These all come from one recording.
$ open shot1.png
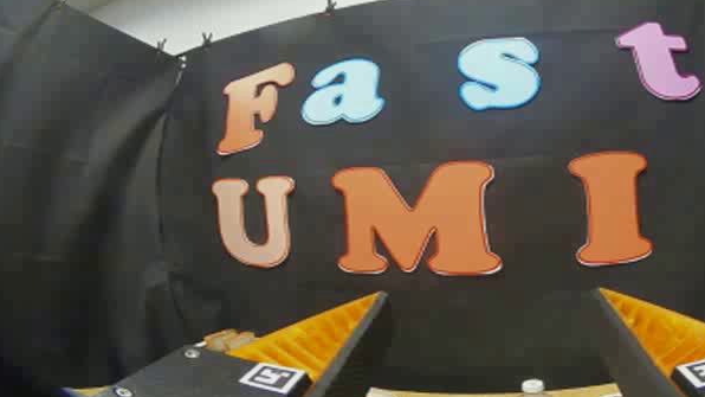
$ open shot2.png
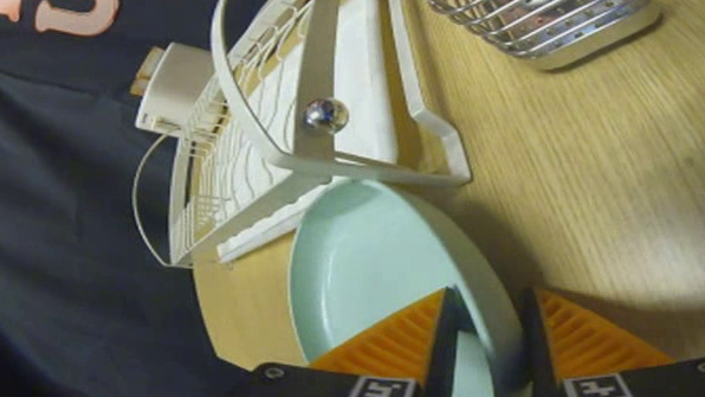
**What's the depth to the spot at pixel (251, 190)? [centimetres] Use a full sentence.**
The spot at pixel (251, 190) is at a depth of 43.3 centimetres.

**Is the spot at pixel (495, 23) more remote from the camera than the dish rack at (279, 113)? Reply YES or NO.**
NO

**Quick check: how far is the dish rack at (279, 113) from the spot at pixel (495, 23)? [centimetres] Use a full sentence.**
The vector from the dish rack at (279, 113) to the spot at pixel (495, 23) has a length of 29.6 centimetres.

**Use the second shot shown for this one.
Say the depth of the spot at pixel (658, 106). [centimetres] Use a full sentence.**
The distance from the camera to the spot at pixel (658, 106) is 11.6 centimetres.

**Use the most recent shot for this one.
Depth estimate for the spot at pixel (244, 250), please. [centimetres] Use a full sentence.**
The z-distance from the camera to the spot at pixel (244, 250) is 43.9 centimetres.

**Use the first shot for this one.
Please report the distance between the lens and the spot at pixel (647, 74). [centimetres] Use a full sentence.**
From where the picture was taken, the spot at pixel (647, 74) is about 56.7 centimetres away.

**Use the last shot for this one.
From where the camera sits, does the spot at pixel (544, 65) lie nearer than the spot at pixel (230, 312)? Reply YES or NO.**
YES

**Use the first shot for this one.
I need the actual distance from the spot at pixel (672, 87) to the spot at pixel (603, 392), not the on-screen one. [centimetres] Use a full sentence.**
Taking depth into account, the spot at pixel (672, 87) and the spot at pixel (603, 392) are 75.8 centimetres apart.

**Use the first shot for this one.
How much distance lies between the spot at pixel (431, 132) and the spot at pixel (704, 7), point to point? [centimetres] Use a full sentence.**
Taking depth into account, the spot at pixel (431, 132) and the spot at pixel (704, 7) are 74.7 centimetres apart.

